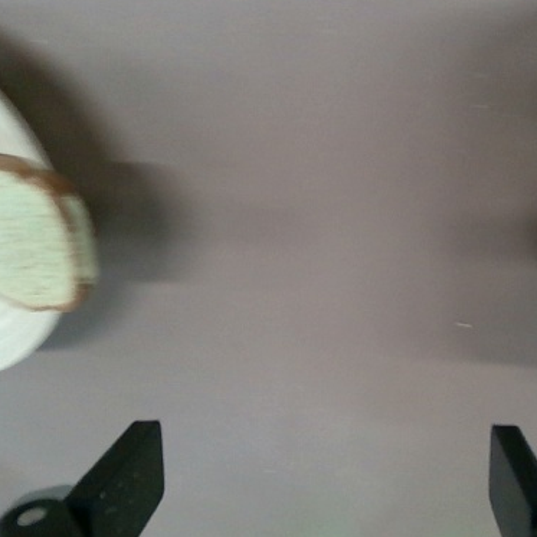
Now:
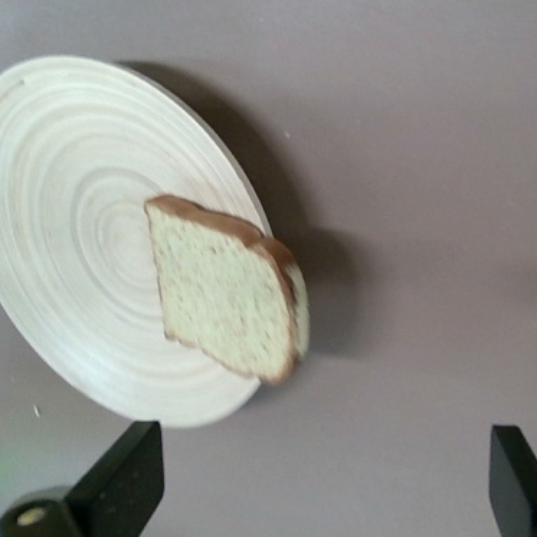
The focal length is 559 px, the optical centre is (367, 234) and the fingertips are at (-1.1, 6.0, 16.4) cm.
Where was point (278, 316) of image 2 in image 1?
[58, 244]
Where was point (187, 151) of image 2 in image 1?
out of view
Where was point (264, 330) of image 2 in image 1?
[47, 260]
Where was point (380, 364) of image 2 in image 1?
[196, 284]
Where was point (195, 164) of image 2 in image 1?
out of view
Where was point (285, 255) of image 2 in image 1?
[65, 185]
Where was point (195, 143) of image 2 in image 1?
out of view
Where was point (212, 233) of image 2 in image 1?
out of view
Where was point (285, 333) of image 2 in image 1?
[68, 259]
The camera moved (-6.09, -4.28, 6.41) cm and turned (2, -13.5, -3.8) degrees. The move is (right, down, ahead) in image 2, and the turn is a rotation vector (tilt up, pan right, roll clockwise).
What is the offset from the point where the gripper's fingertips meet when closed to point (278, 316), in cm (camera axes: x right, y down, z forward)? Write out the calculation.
In image 1: (58, 244)
Lens distortion: small
Without the rotation = (58, 244) rotated by (-2, 13.5, 3.8) degrees = (212, 247)
Parallax in y = 247 - 316 = -69 px
Pixels from centre = 247 - 234 = 13 px
Depth = (focal length * move down - pixels from centre * move ahead) / parallax = (559 * (-4.28) - 13 * 6.41) / (-69) = (-2392.52 - 83.33) / (-69) = -2475.85 / (-69) = 35.9 cm
Right of the camera = (x - centre x) * depth / focal length = (278 - 367) * 35.9 / 559 = -5.7 cm
Down from the camera = (y - centre y) * depth / focal length = (316 - 234) * 35.9 / 559 = 5.3 cm
Offset = (right, down, depth) - fingertips = (-5.7, 5.3, 35.9) - (-1.1, 6.0, 16.4) = (-4.6, -0.7, 19.5) cm
If I closed now, would that point be between the fingertips? no
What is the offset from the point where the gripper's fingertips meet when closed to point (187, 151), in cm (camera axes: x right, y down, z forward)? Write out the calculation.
In image 1: out of view, so can't triangulate
Depth ~ 37.6 cm
Right of the camera = (x - centre x) * depth / focal length = (187 - 367) * 37.6 / 559 = -12.1 cm
Down from the camera = (y - centre y) * depth / focal length = (151 - 234) * 37.6 / 559 = -5.6 cm
Offset = (right, down, depth) - fingertips = (-12.1, -5.6, 37.6) - (-1.1, 6.0, 16.4) = (-11.0, -11.6, 21.2) cm
If I closed now, would that point be between the fingertips? no
